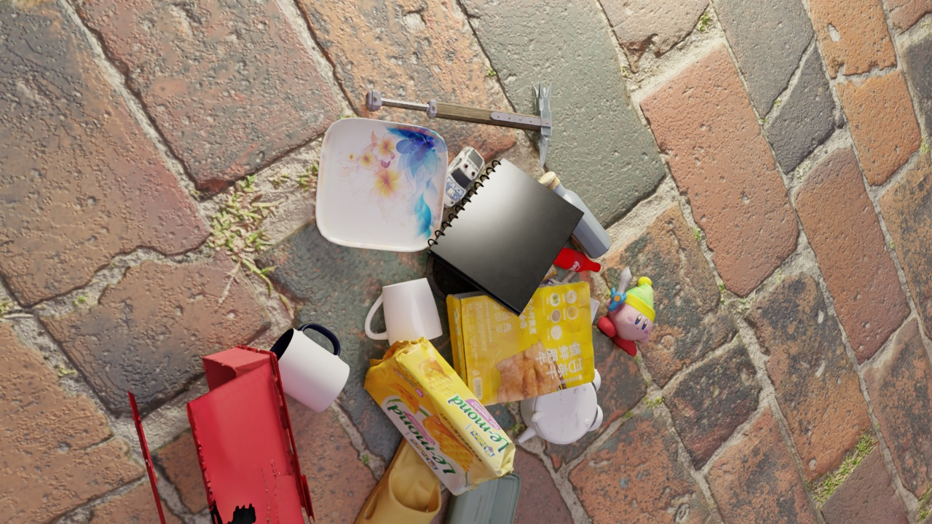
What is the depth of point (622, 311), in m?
1.143
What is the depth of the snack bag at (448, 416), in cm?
94.5
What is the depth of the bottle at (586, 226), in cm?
112.4
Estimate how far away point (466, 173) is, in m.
1.020
